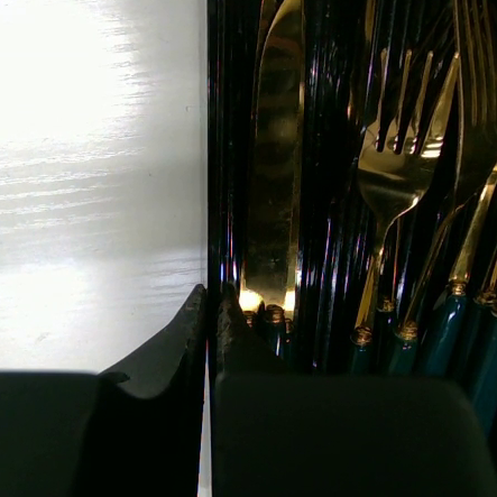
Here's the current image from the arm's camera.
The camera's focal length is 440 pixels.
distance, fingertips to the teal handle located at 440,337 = 88 mm
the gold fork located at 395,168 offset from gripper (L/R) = right: 60 mm
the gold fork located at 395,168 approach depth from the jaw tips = 29 mm
